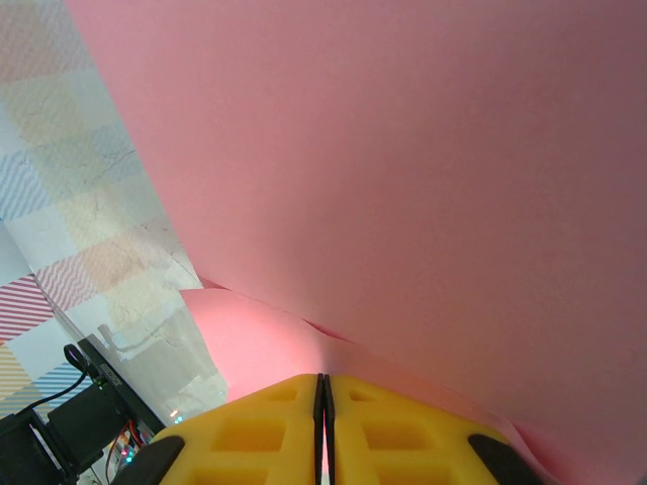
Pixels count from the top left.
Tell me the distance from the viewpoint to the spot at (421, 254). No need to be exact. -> Approximately 6 cm
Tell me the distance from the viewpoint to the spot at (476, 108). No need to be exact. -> Approximately 4 cm
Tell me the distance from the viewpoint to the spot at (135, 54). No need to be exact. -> Approximately 9 cm
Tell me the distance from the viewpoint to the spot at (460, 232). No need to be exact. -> Approximately 5 cm
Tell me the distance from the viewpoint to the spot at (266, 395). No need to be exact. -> Approximately 8 cm
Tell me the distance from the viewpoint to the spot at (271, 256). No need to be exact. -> Approximately 8 cm
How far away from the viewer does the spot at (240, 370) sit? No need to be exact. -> Approximately 12 cm
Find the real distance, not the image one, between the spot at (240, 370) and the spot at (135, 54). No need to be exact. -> Approximately 9 cm
